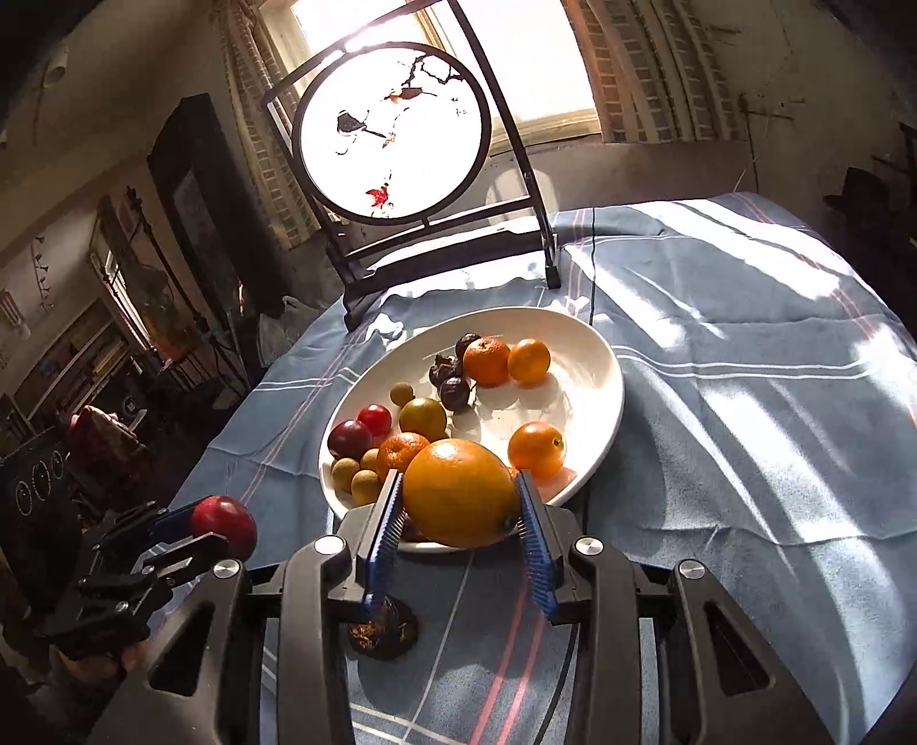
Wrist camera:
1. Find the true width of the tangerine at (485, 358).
around 40 millimetres
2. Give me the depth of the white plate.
around 262 millimetres
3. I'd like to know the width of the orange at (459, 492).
around 37 millimetres
